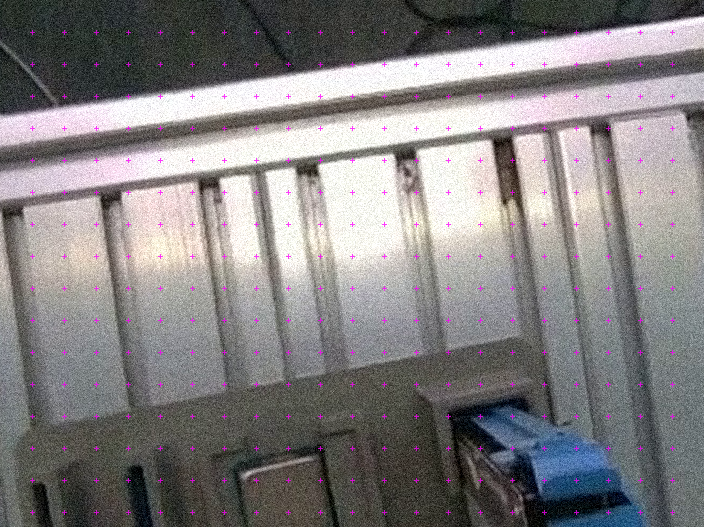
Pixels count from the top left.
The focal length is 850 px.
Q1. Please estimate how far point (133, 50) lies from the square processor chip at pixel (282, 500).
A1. Looks like 1018 millimetres.

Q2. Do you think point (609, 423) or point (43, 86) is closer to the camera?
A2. Closer: point (609, 423)

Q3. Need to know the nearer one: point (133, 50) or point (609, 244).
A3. It looks like point (609, 244) is nearer.

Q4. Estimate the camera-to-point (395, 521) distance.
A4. It's roughly 323 millimetres from the lens.

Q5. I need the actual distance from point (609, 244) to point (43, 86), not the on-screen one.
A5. About 1047 millimetres, straight-line.

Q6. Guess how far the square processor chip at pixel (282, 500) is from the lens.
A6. 316 millimetres.

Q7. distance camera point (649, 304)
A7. About 340 millimetres.

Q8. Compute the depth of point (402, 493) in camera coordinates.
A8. Close to 324 millimetres.

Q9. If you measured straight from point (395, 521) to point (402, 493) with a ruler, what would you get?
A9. Just about 11 millimetres.

